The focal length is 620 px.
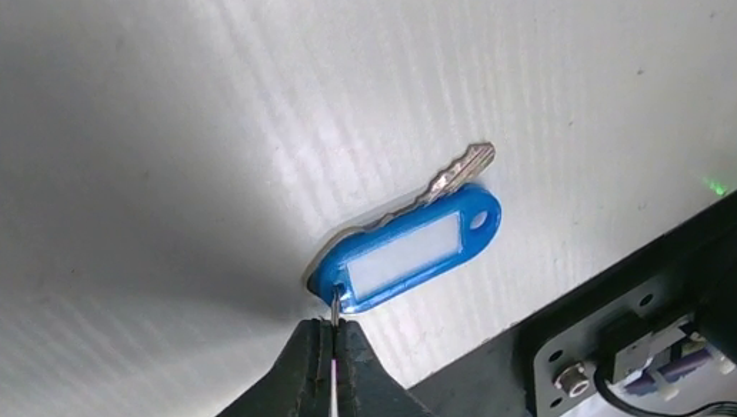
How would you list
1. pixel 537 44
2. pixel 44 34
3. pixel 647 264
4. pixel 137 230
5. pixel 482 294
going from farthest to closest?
pixel 647 264 > pixel 482 294 > pixel 537 44 > pixel 137 230 > pixel 44 34

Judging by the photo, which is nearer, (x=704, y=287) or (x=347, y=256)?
(x=347, y=256)

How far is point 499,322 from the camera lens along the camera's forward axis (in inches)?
7.70

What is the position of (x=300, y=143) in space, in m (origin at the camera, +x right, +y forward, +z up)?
(-0.013, 0.116, 0.012)

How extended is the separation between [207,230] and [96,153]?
0.089 ft

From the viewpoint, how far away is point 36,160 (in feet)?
0.30

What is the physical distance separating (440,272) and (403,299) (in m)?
0.01

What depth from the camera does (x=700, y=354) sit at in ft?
0.95

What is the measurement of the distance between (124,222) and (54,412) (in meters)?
0.05

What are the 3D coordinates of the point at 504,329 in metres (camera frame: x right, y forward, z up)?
(0.044, 0.202, -0.040)

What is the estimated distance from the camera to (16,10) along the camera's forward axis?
0.08 m

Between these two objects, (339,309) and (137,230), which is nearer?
(137,230)

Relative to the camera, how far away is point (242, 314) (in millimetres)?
136

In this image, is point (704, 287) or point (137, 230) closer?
point (137, 230)

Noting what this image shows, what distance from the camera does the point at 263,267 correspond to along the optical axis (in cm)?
13.0

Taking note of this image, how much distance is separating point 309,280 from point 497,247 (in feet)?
0.19

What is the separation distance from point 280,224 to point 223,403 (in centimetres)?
5.6

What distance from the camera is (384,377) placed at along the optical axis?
0.10m

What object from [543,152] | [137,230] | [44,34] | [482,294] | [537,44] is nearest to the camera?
[44,34]

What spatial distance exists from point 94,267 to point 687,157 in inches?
6.62

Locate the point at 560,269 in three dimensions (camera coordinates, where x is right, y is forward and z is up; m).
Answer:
(0.059, 0.195, -0.019)

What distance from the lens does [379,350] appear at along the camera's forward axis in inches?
6.78

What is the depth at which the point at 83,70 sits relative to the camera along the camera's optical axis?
0.291 ft
